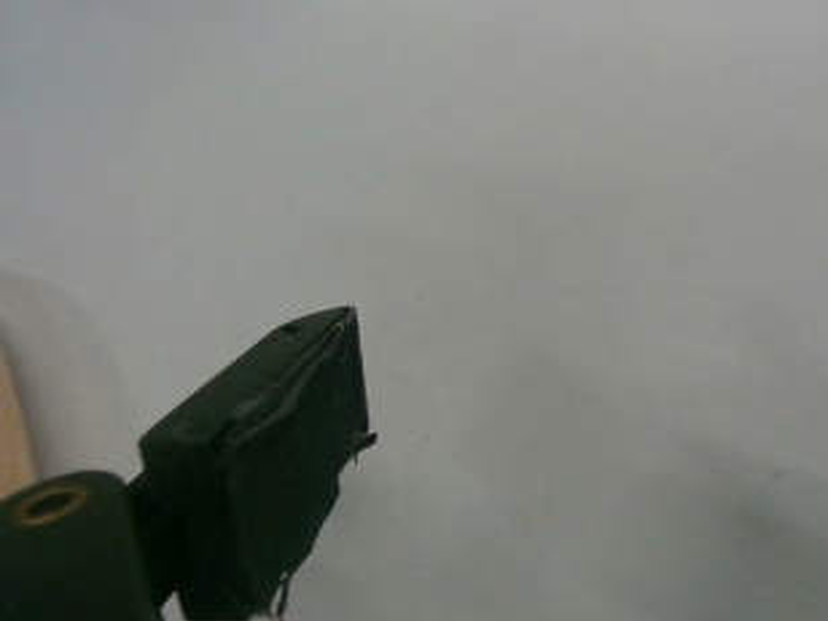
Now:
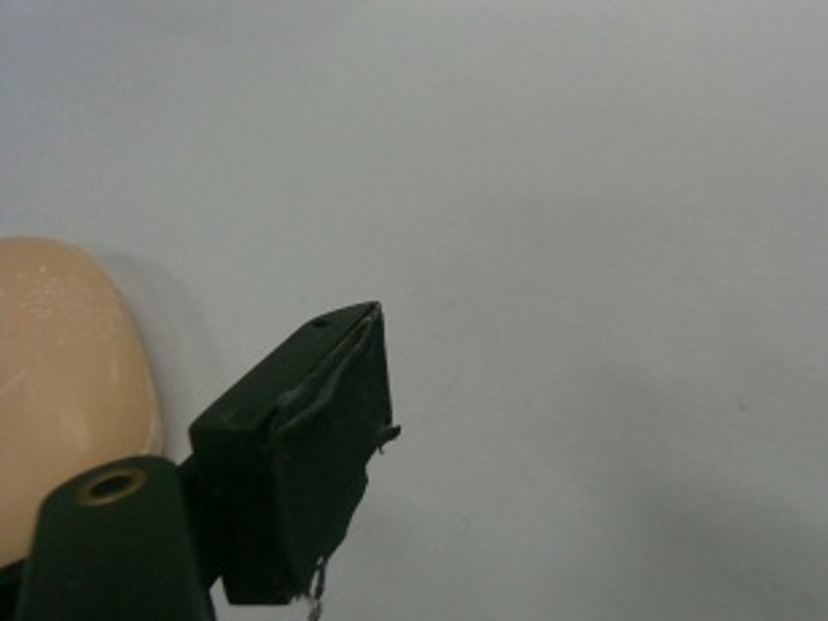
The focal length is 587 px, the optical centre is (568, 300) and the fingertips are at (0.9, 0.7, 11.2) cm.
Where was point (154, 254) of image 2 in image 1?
[53, 273]
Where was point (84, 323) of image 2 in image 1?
out of view
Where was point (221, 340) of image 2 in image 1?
[129, 373]
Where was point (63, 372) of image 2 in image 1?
out of view
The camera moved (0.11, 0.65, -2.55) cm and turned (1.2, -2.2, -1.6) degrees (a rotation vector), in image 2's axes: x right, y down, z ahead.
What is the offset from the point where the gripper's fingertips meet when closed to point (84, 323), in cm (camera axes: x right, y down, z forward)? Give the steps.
Match in image 1: out of view, so can't triangulate
Depth by eye ≈ 14.0 cm
Right of the camera ≈ -11.7 cm
Down from the camera ≈ 0.6 cm
From the fingertips = (right, down, depth) - fingertips = (-11.7, 0.6, 14.0) - (0.9, 0.7, 11.2) = (-12.6, -0.1, 2.8) cm
Between the fingers? no
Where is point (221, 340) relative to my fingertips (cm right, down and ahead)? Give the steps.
Match in image 1: (129, 373)
Lens distortion: small
Without the rotation = (129, 373) rotated by (-1.2, 2.2, 1.6) degrees = (160, 372)
Parallax in x = 160 - 221 = -61 px
Pixels from centre = 160 - 568 = -408 px
Depth = (focal length * move right - pixels from centre * move ahead) / parallax = (587 * 0.11 - (-408) * (-2.55)) / (-61) = (64.57 - 1040.4) / (-61) = -975.83 / (-61) = 16.0 cm
Right of the camera = (x - centre x) * depth / focal length = (221 - 568) * 16.0 / 587 = -9.5 cm
Down from the camera = (y - centre y) * depth / focal length = (340 - 300) * 16.0 / 587 = 1.1 cm
From the fingertips = (right, down, depth) - fingertips = (-9.5, 1.1, 16.0) - (0.9, 0.7, 11.2) = (-10.4, 0.4, 4.8) cm
Between the fingers? no
